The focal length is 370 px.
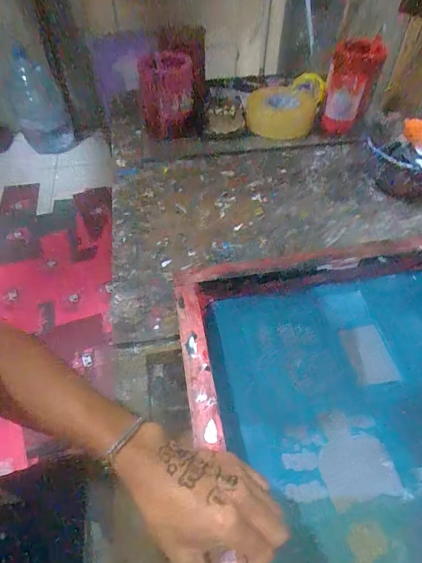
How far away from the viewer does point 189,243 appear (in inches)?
23.54

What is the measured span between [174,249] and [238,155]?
10.72 inches

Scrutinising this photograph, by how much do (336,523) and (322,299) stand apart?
0.268 metres

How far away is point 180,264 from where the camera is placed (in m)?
0.574

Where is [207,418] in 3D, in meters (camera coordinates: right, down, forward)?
(-0.004, 0.140, 0.380)

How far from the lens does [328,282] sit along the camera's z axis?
20.87 inches

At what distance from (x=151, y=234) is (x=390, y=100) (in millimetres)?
664

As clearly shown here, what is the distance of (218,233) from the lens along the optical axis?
24.27 inches

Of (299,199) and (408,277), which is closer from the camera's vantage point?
(408,277)

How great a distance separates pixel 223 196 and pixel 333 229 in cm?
20.0

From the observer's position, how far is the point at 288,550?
1.105 feet

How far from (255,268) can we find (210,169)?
0.297 meters

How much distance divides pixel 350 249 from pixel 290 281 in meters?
0.098

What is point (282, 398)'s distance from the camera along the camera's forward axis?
0.441 meters

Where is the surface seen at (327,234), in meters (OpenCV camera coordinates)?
(0.193, -0.078, 0.617)

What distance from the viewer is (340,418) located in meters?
0.423

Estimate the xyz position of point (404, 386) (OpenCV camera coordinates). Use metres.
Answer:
(0.234, 0.126, 0.449)

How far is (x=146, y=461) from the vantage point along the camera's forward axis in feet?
0.989

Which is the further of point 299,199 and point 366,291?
point 299,199

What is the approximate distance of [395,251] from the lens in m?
0.532

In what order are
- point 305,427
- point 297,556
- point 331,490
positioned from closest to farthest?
point 297,556 < point 331,490 < point 305,427

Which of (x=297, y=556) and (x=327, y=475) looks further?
(x=327, y=475)

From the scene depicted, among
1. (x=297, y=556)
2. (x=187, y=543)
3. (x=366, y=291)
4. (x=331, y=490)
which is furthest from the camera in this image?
(x=366, y=291)
